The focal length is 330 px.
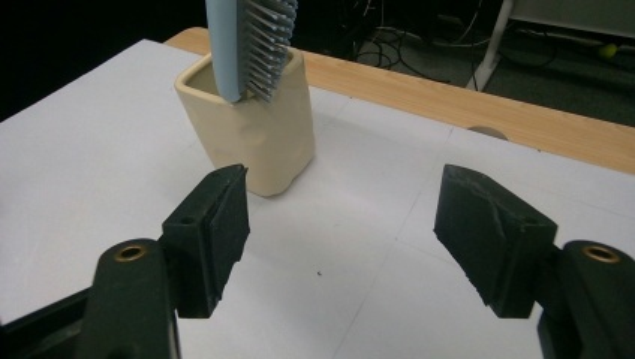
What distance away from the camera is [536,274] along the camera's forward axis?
0.236ft

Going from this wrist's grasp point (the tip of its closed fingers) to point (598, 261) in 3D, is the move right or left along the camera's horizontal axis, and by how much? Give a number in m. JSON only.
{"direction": "right", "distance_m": 0.046}

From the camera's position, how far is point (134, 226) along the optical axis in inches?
11.57

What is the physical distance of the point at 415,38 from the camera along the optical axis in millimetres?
1725

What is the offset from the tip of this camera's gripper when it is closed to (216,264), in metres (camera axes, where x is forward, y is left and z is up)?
(-0.037, 0.032, -0.013)

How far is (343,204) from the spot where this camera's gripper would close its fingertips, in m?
0.176

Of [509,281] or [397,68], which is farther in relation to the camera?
[397,68]

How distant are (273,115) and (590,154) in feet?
1.027

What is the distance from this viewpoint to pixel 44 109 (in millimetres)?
435

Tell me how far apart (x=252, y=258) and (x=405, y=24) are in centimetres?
175.7

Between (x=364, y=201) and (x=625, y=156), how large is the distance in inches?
10.24

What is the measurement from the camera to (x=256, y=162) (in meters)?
0.255

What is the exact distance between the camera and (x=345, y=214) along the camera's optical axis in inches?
11.00

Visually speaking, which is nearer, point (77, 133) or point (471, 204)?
point (471, 204)

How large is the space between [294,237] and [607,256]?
0.222 metres

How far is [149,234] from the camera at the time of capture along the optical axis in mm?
287

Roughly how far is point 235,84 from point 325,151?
151 millimetres

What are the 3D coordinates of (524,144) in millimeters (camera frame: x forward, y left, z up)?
(337, -216, 36)

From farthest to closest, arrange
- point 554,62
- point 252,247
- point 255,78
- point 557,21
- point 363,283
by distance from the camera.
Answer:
point 554,62
point 557,21
point 252,247
point 363,283
point 255,78

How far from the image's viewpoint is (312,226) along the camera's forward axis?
27.5cm

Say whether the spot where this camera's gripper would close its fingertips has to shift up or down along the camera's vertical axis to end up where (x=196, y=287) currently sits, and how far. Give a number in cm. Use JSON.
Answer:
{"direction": "down", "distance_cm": 1.8}

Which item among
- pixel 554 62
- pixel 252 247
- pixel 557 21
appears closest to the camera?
pixel 252 247

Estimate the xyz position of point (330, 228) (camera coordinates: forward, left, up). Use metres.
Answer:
(0.273, -0.011, -0.041)

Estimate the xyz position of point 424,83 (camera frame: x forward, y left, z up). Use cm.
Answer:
(42.1, -14.0, 12.5)

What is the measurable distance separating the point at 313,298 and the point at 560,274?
0.625 ft

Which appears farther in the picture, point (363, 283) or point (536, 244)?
point (363, 283)

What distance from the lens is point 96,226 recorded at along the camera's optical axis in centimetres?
29.8
